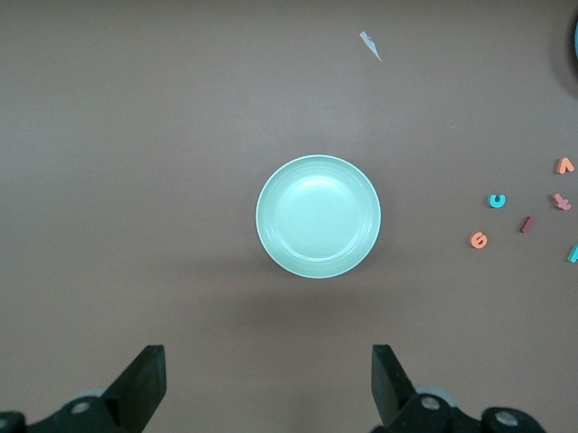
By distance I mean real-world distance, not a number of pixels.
Calculate the distance from pixel (140, 289) to pixel (48, 304).

6.6 in

What's the distance to pixel (48, 304) from the camera position?

23.8 in

How distant is pixel (119, 44) from pixel (27, 93)?

6.8 in

Give me the range from the camera to pixel (465, 178).

22.4 in

What depth does the camera see pixel (119, 44) at?

21.7 in

How far into the scene is pixel (140, 289), counting from the camera?

23.5 in

what depth is pixel (116, 316) at

23.8 in

Please estimate how far pixel (171, 102) lies from pixel (465, 178).

19.4 in

